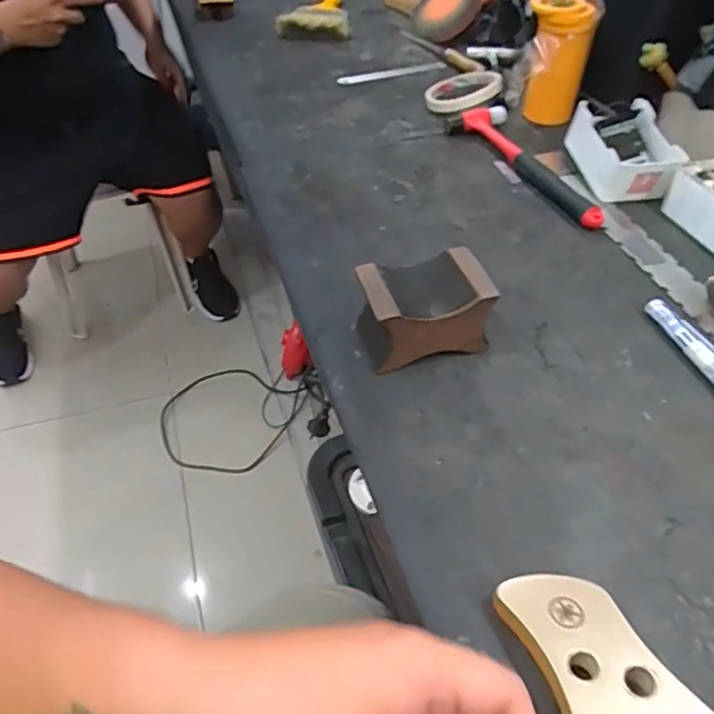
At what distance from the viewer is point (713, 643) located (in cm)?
31.5

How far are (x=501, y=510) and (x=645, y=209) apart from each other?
15.71 inches

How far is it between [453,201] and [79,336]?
1.332 m

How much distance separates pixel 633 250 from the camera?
0.554 metres

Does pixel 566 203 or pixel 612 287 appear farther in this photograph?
pixel 566 203

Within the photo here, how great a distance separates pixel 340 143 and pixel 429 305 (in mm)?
359

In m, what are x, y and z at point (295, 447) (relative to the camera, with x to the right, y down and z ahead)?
(-0.137, 0.200, 1.296)

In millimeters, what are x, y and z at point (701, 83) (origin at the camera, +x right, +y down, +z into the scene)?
(352, -280, 602)

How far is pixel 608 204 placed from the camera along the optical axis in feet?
1.979

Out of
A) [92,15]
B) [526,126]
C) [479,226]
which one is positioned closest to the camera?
[479,226]

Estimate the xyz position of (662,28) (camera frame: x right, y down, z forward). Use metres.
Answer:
(0.313, -0.336, 0.601)

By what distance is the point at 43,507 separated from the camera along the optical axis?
1318mm

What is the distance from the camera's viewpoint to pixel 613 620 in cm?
30.2

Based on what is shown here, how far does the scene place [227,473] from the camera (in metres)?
1.297

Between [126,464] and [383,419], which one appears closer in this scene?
[383,419]

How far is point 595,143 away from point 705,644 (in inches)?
18.49

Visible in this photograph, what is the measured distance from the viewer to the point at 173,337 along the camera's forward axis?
161.0 cm

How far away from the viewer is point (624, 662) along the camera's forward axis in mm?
288

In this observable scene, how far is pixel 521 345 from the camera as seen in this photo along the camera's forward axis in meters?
0.471

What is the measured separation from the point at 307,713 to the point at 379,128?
0.656 metres

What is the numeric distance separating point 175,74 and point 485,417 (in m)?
1.304

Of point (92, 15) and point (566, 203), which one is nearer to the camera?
point (566, 203)

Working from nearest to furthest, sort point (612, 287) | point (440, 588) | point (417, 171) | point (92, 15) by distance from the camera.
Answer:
point (440, 588), point (612, 287), point (417, 171), point (92, 15)
